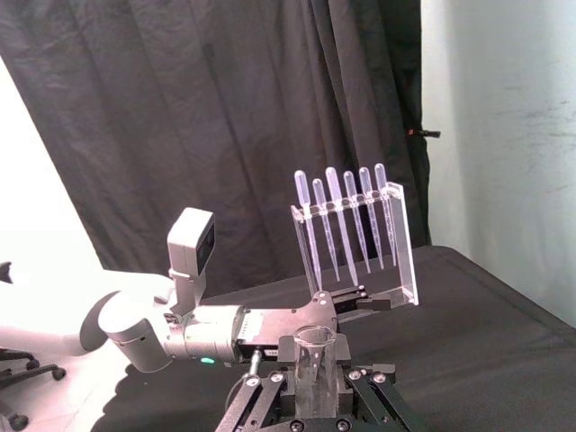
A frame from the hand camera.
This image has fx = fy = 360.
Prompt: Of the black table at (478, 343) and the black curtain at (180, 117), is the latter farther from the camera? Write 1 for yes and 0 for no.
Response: 1

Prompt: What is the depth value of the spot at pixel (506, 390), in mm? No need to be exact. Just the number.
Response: 362

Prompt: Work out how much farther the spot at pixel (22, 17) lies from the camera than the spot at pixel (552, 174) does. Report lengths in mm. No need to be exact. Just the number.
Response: 390

